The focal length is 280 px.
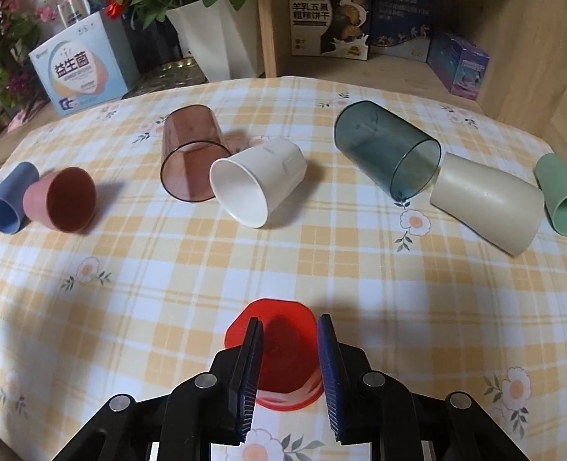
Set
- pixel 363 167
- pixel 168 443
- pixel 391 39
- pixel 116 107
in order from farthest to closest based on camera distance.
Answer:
pixel 391 39
pixel 116 107
pixel 363 167
pixel 168 443

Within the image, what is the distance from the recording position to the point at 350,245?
232 mm

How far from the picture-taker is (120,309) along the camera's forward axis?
0.682 feet

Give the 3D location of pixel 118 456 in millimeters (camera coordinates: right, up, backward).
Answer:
(-38, -49, -40)

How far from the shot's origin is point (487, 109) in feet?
1.361

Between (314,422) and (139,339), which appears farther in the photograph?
(139,339)

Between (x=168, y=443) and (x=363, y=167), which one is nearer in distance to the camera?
(x=168, y=443)

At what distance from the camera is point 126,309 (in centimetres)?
20.8

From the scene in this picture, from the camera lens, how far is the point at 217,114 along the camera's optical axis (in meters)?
0.374

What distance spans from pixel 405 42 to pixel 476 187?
0.559 m

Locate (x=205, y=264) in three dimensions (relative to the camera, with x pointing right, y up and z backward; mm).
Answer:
(-65, -27, -230)

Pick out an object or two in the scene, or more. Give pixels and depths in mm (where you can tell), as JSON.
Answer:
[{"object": "cream cup", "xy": [488, 203], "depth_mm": 199}, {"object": "red cup", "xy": [277, 345], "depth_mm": 118}, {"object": "green cup", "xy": [564, 195]}, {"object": "pink cup", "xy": [62, 200], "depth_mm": 234}, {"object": "see-through dark cup", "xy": [384, 149]}, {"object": "white cup", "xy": [254, 181]}]

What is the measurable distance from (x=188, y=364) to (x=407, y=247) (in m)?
0.200

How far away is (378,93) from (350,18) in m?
0.248

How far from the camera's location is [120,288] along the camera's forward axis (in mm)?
220

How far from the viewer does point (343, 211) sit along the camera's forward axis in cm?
25.5

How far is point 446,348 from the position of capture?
0.173 metres
